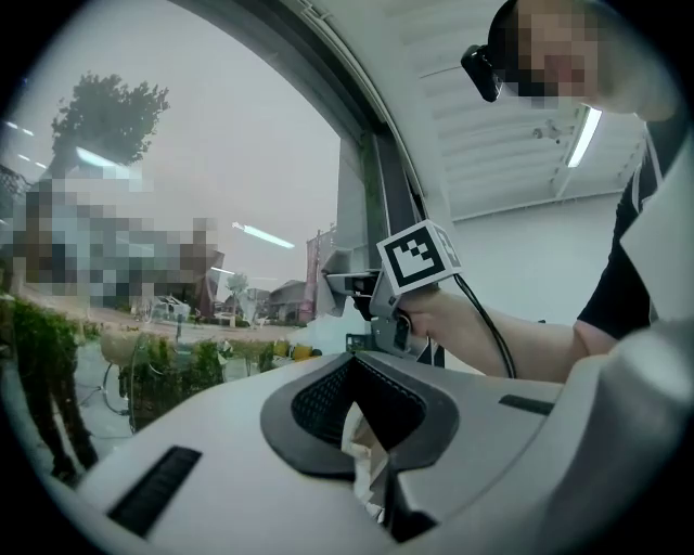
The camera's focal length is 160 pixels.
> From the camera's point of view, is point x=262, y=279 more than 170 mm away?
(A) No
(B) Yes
B
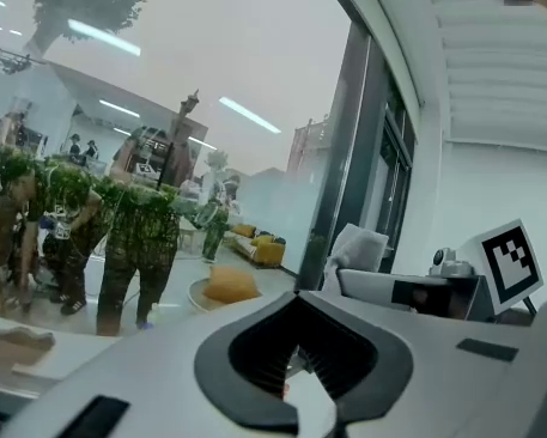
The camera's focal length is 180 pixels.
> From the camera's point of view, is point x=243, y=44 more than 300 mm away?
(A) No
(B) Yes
B
